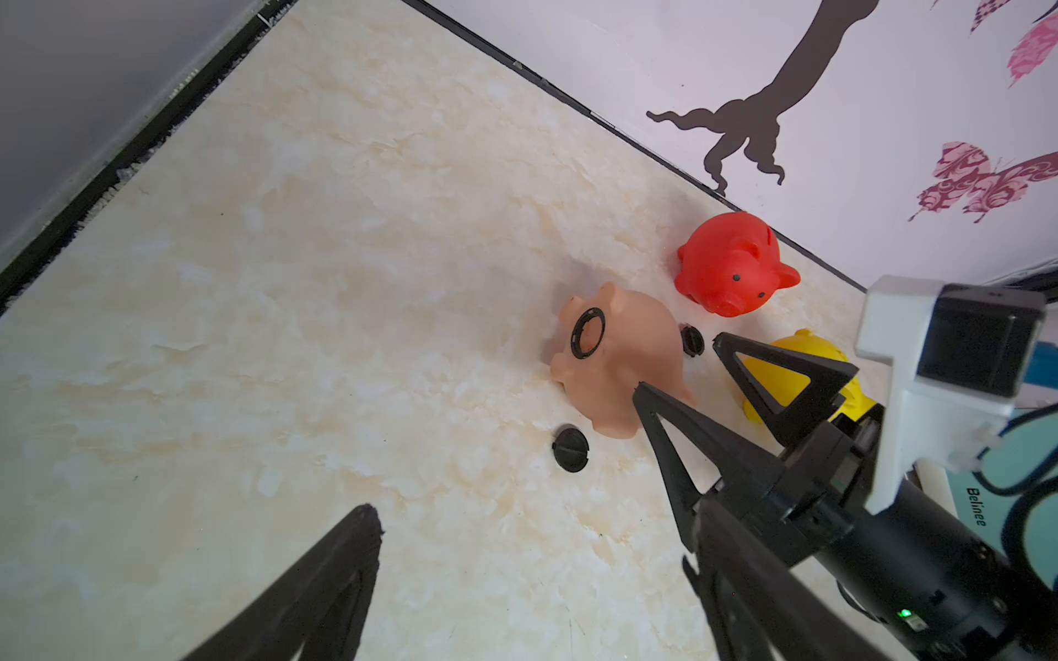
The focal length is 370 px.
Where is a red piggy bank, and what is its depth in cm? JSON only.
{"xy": [733, 274], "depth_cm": 40.3}
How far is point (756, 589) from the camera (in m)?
0.07
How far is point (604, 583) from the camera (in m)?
0.32
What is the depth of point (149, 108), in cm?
31.7
